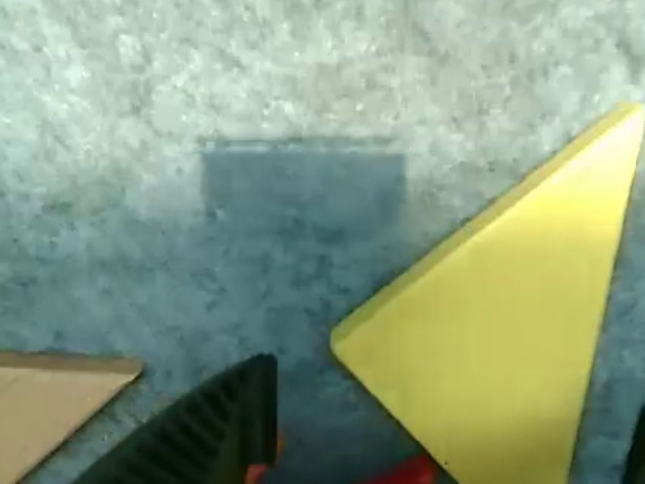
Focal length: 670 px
Input: From this vantage point, how far off is the spot at pixel x=371, y=84? Roughly is fine.
Output: I'd estimate 12 centimeters.
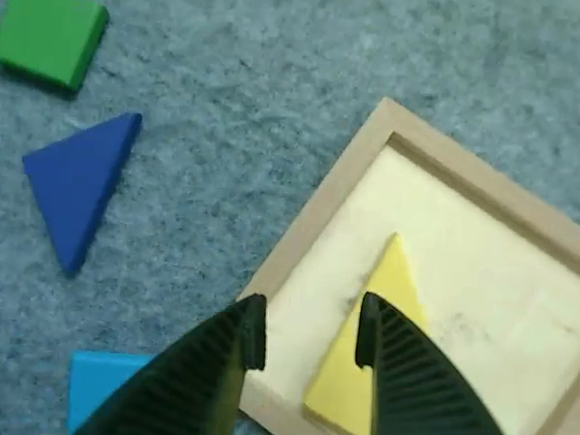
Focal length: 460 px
Input: From this vantage point, how far off is the spot at pixel x=325, y=427? Roughly is fine.
Output: I'd estimate 16 centimeters.
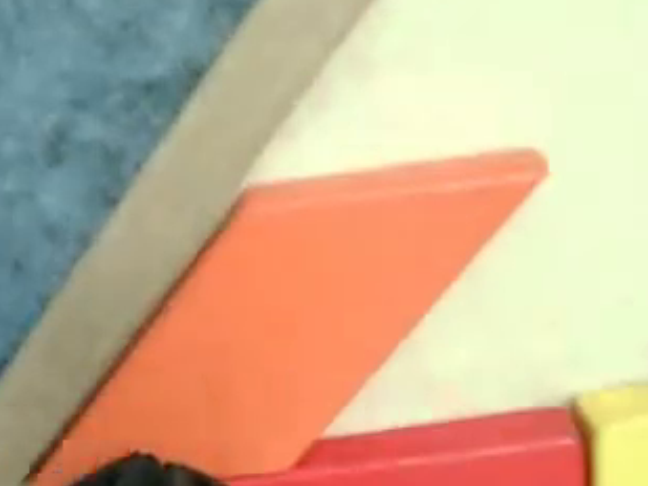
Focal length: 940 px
Input: From this vantage point, how far off is the spot at pixel x=514, y=61? Roughly is fine.
Output: I'd estimate 11 centimeters.
